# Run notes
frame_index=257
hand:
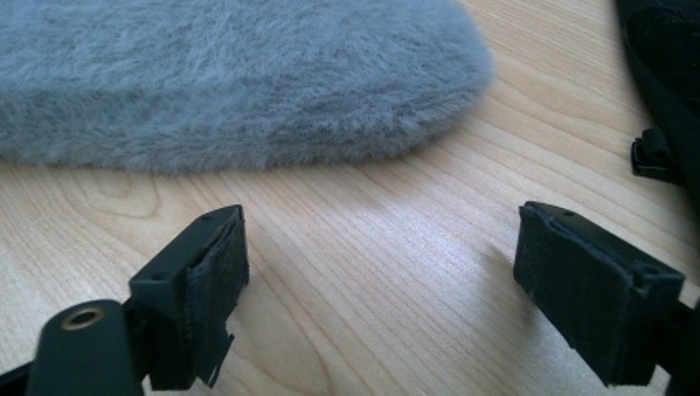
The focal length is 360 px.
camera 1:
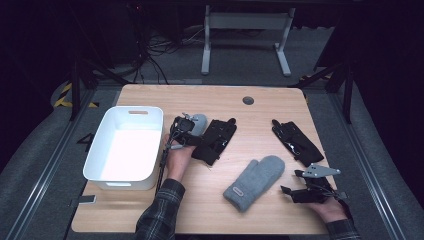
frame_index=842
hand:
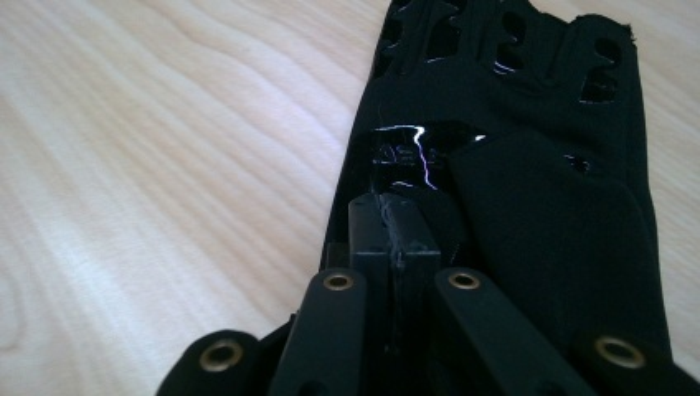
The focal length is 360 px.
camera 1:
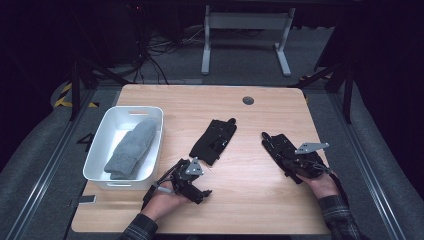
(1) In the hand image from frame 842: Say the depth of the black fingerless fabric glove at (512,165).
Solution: 0.112 meters
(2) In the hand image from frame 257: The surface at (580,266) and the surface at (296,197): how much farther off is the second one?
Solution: 0.052 meters
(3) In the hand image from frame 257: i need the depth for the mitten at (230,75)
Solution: 0.103 meters
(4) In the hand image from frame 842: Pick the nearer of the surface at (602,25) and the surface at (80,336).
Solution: the surface at (80,336)
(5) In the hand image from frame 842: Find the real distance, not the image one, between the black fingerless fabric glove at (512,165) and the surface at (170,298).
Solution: 0.114 meters
